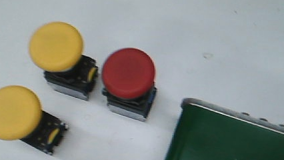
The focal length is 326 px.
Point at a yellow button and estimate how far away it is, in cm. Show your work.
Pixel: (56, 47)
Endpoints: (28, 47), (83, 47)
Span in pixels = 83 - 28 = 55 px
True span ≈ 3.8 cm
Distance from the camera = focal length * true span / span in pixels = 326 * 3.8 / 55 = 22.5 cm
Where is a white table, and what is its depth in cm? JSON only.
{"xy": [228, 42], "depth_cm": 31.9}
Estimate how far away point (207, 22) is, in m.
0.32
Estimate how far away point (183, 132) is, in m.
0.23
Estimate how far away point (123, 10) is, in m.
0.32
